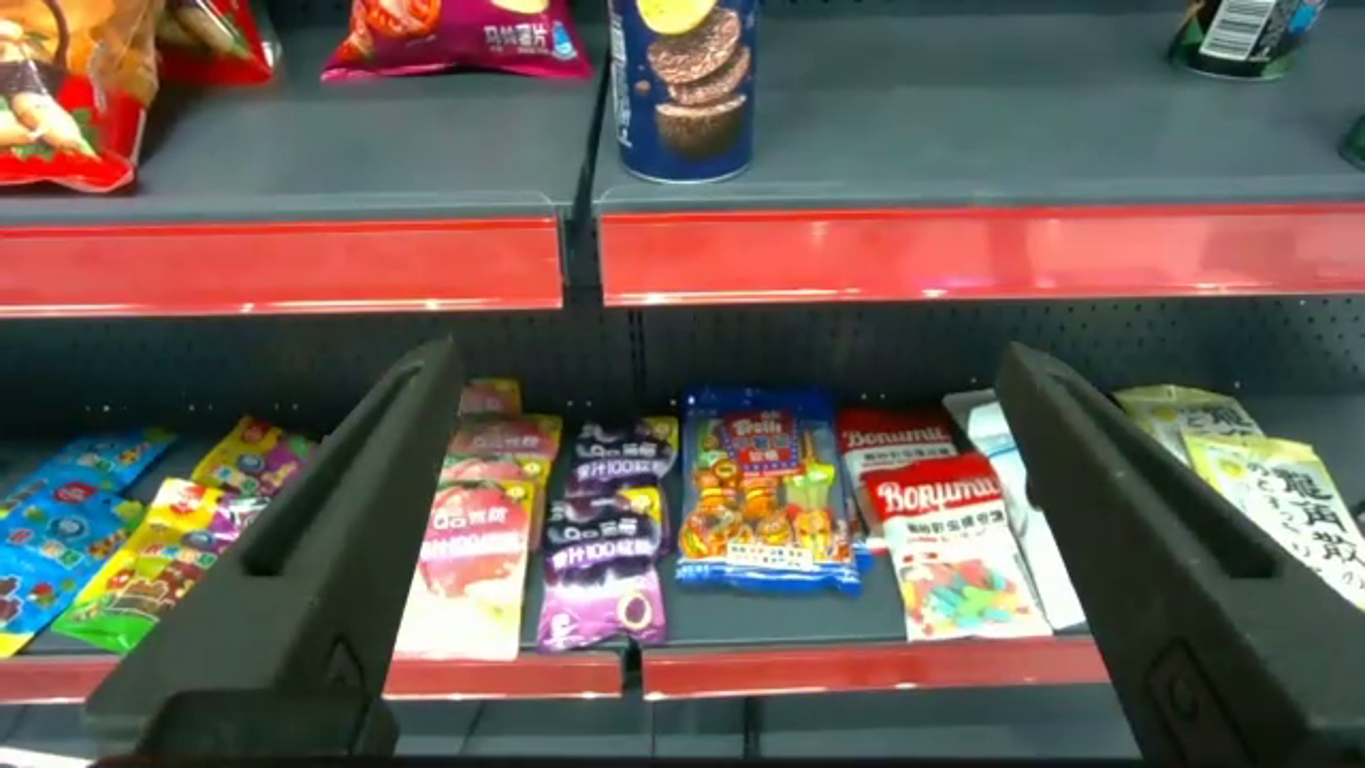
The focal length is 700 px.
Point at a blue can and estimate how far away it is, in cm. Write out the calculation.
Position in the image: (683, 86)
Opposite edges: (615, 91), (753, 91)
Size in pixels = 753 - 615 = 138 px
Real size ≈ 6.1 cm
Depth = focal length * real size / size in pixels = 700 * 6.1 / 138 = 30.9 cm
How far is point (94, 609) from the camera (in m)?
0.663
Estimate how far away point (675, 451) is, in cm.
71.3
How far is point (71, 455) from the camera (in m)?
0.775
